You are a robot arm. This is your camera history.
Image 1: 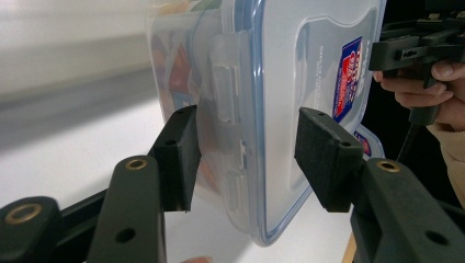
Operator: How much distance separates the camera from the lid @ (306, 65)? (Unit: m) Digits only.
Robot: 0.143
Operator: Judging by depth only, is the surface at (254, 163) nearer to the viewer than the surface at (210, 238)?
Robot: yes
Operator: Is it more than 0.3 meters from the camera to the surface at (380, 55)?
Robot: no
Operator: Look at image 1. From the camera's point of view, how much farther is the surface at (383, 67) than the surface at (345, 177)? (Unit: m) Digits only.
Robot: 0.123
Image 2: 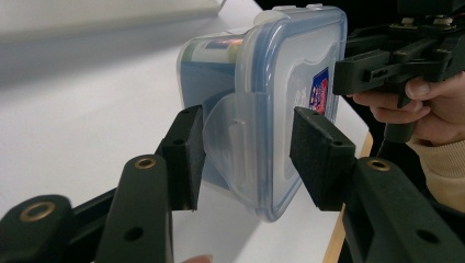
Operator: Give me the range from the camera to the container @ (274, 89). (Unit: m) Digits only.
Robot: 0.106
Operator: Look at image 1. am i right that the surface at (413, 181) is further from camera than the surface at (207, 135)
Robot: no
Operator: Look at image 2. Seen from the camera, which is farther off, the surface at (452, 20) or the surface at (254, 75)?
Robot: surface at (452, 20)
